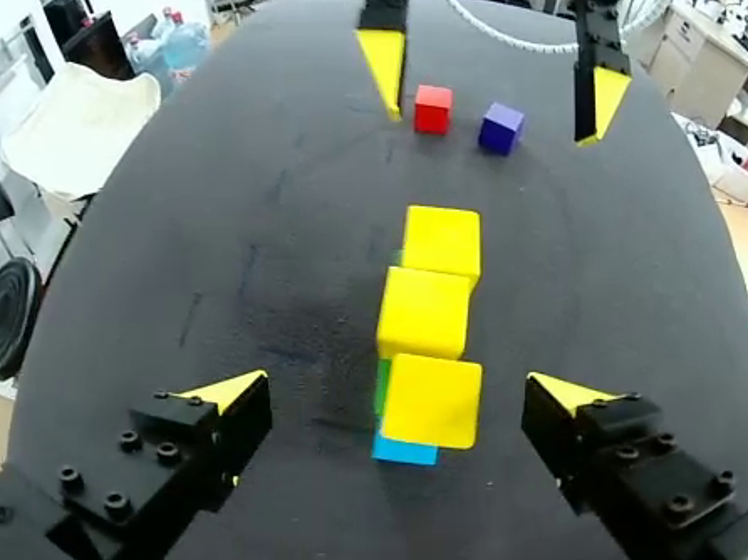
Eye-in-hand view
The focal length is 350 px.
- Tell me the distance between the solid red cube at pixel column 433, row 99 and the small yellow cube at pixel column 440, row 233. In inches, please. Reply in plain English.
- Straight-line distance, the solid red cube at pixel column 433, row 99 to the small yellow cube at pixel column 440, row 233: 7.4 in.
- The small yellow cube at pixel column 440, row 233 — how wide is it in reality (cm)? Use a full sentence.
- A grasp on the small yellow cube at pixel column 440, row 233 requires a jaw opening of about 3.1 cm.
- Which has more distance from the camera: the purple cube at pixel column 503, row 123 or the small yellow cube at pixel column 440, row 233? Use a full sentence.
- As for the small yellow cube at pixel column 440, row 233 and the purple cube at pixel column 503, row 123, the farther away is the purple cube.
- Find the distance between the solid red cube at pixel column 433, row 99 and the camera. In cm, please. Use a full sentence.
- The distance between the lens and the solid red cube at pixel column 433, row 99 is 28.9 cm.
